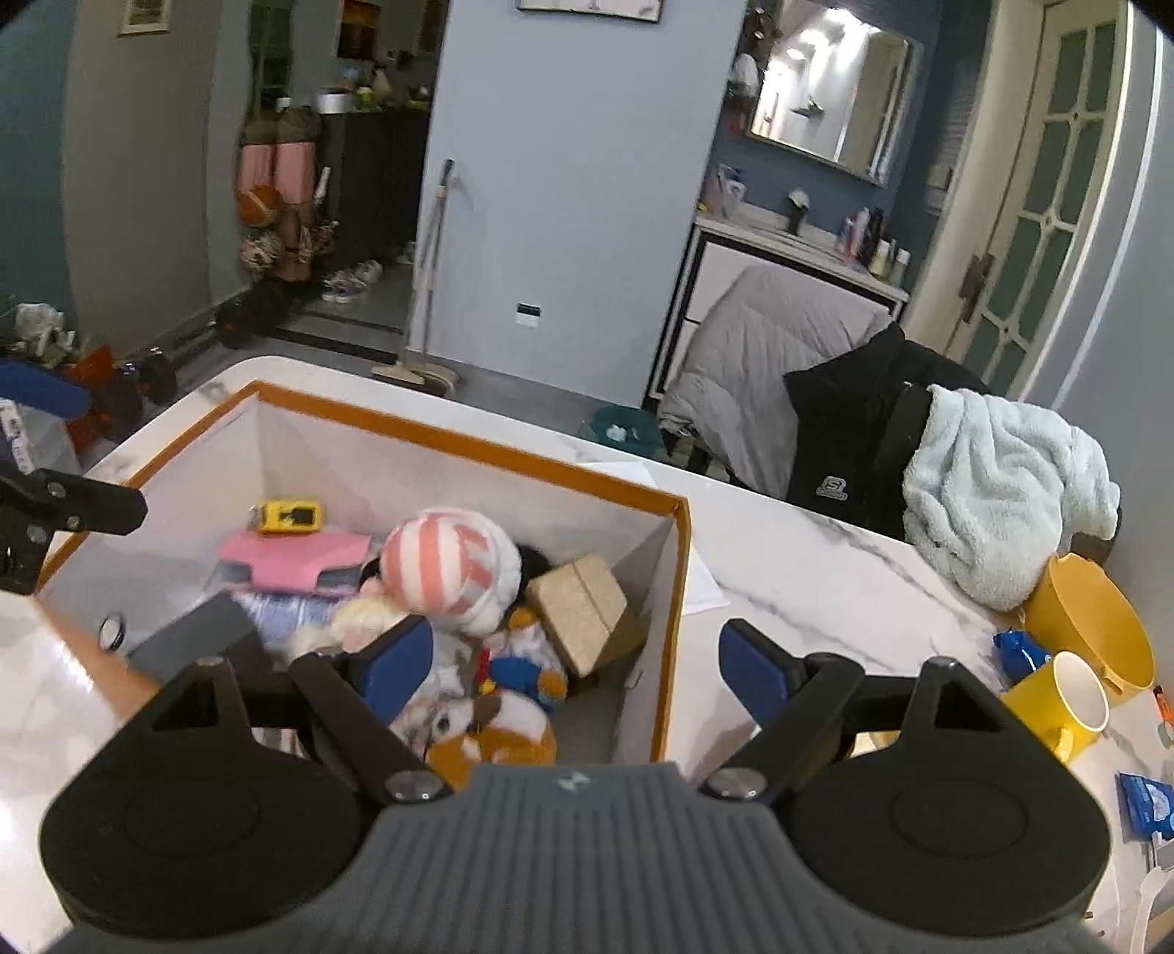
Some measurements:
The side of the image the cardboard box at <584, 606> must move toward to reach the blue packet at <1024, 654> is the right.
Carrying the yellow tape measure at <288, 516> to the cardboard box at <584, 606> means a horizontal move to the right in the frame.
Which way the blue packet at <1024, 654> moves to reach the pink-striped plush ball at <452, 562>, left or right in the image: left.
